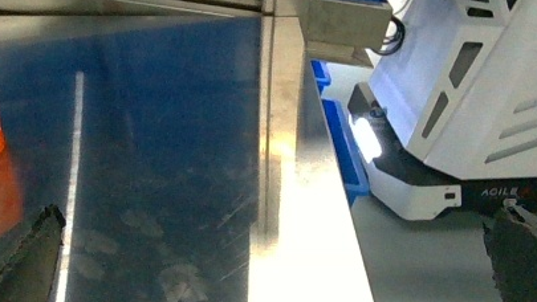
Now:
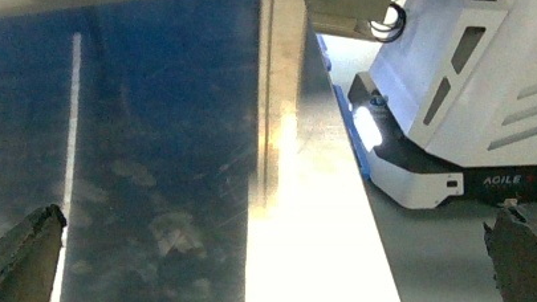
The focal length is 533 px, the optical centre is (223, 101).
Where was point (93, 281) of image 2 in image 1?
out of view
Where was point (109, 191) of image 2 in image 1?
[119, 242]
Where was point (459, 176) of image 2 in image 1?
[457, 188]
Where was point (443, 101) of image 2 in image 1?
[441, 114]
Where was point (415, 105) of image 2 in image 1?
[414, 117]
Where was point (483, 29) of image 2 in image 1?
[480, 45]
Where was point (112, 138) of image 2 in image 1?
[121, 186]
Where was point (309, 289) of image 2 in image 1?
out of view
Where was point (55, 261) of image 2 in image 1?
on the gripper
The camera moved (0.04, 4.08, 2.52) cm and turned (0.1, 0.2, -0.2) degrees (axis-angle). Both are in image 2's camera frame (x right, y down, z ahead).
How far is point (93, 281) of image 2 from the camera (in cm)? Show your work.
Same point in image 1: out of view, so can't triangulate
Depth ≈ 28.5 cm
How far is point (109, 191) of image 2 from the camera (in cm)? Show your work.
Same point in image 1: (119, 242)
Lens distortion: small
Without the rotation = (119, 242) rotated by (-0.1, -0.2, 0.2) degrees = (117, 243)
Parallax in y = 243 − 191 = 52 px
Pixels from centre = 243 − 101 = 142 px
Depth = (focal length × move down − pixels from centre × move ahead) / parallax = (533 × 4.08 − 142 × 2.52) / 52 = (2174.64 − 357.84) / 52 = 1816.8 / 52 = 34.9 cm
